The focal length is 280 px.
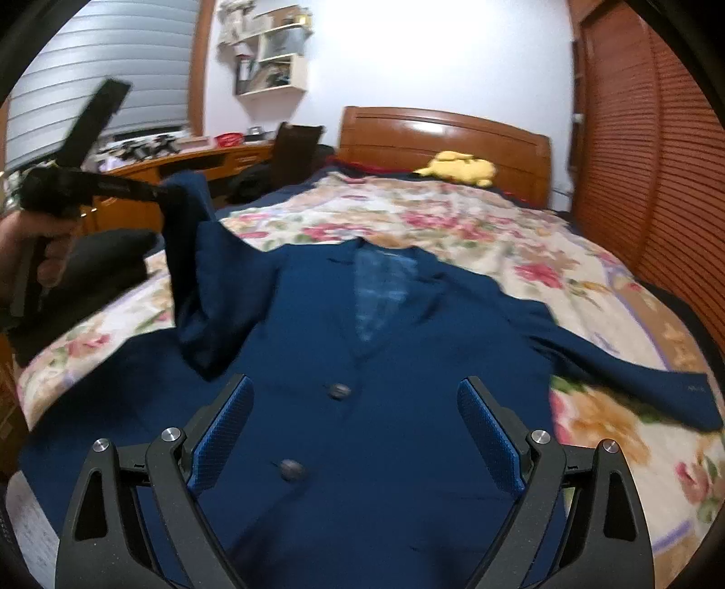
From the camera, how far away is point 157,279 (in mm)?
453

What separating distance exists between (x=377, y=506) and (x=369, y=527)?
18 millimetres

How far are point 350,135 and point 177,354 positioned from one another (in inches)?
75.34

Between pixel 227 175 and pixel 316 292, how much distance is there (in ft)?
4.770

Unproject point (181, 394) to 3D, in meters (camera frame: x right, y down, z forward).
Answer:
(-0.170, 0.092, 0.224)

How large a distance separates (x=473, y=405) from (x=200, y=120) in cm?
219.1

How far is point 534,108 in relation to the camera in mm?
1259

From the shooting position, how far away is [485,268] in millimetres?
542

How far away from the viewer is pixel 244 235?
0.668 meters

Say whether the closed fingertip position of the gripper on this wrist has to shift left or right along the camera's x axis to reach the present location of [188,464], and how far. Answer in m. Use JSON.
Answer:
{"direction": "left", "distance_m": 0.048}

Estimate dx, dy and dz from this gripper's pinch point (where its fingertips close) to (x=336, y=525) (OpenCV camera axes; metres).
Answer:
(-0.013, 0.103, 0.002)

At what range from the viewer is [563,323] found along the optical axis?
374mm

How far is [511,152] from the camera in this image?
142.1cm

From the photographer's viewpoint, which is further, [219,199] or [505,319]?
[219,199]

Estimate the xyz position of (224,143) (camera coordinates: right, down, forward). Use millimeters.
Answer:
(-909, -1094, 1565)

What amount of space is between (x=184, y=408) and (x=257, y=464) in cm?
9.6

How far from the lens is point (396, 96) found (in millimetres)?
1561

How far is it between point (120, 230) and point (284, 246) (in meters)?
0.343

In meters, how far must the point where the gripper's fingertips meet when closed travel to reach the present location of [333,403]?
0.136

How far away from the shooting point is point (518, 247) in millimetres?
688

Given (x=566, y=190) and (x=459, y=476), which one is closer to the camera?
(x=459, y=476)

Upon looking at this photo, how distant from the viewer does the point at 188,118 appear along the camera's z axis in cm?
138.5

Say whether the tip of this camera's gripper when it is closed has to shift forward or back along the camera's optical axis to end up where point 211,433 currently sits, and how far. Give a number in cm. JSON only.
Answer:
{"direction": "back", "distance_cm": 5.8}

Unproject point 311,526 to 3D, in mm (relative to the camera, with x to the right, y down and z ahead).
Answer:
(-27, 141, 130)

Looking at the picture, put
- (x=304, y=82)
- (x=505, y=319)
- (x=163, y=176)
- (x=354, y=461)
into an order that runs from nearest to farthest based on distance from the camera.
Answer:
1. (x=354, y=461)
2. (x=505, y=319)
3. (x=163, y=176)
4. (x=304, y=82)

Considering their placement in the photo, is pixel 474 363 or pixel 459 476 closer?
pixel 459 476

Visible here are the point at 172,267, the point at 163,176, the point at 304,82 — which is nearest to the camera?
the point at 172,267
